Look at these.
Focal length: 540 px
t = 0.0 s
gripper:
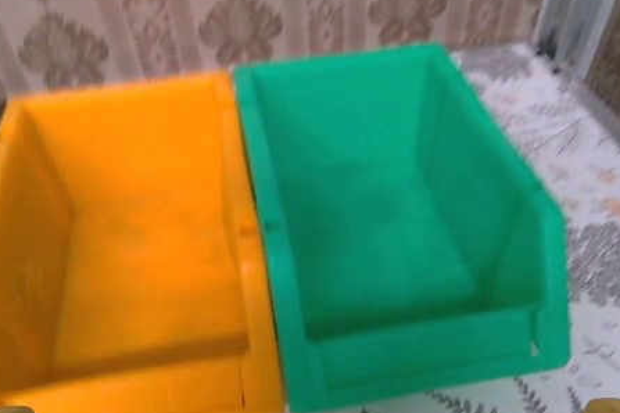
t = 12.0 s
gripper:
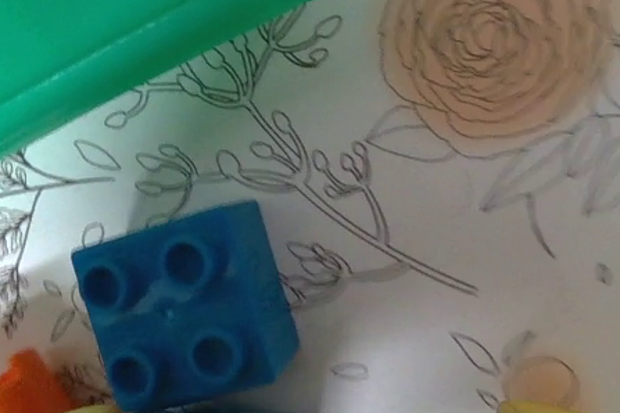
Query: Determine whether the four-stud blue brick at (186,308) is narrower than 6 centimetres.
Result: yes
